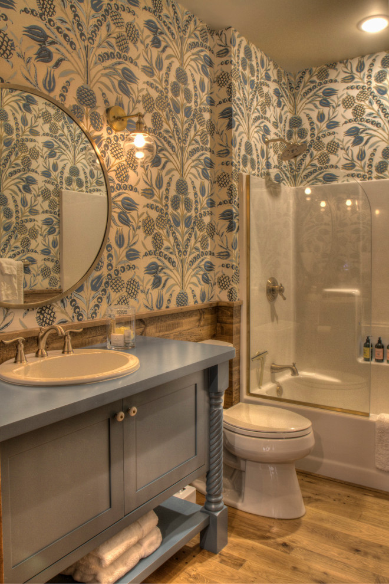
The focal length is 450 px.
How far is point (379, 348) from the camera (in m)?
2.904
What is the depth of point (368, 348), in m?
2.615
